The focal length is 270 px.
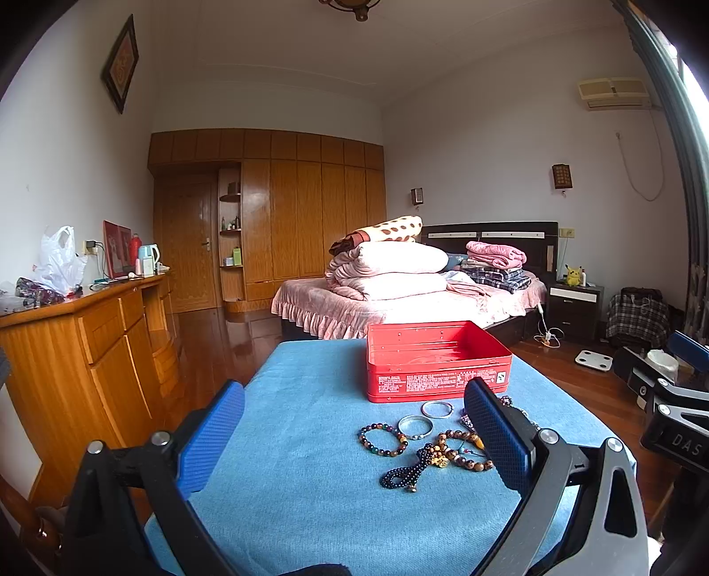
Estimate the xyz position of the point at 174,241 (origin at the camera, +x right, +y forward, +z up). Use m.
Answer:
(-2.631, 3.290, 0.889)

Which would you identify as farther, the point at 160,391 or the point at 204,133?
the point at 204,133

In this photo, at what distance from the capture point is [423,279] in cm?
163.4

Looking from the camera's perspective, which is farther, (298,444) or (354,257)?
(354,257)

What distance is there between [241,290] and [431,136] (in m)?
3.47

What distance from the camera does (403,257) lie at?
1521mm

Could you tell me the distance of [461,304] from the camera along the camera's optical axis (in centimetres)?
148.0

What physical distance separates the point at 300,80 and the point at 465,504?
453.2cm

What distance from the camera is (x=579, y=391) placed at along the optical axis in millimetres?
1093

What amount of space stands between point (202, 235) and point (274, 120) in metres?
2.00

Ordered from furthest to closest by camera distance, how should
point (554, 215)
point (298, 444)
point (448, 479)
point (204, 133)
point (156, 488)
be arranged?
point (204, 133), point (554, 215), point (298, 444), point (448, 479), point (156, 488)

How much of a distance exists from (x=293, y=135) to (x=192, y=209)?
1831 mm

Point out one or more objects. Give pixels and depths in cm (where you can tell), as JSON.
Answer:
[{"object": "open red tin box", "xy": [436, 361]}, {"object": "multicoloured bead bracelet", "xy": [382, 439]}, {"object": "blue cloth-covered table", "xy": [301, 479], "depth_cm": 25.6}, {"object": "wardrobe", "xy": [283, 213], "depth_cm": 353.8}, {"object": "wooden dresser", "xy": [88, 337]}]

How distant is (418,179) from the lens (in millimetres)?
3610

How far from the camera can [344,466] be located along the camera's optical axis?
27.9cm

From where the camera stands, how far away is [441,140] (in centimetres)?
310.3

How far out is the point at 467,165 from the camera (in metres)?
2.86

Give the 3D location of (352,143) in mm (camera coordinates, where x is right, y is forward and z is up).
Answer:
(-42, 3841, 2540)
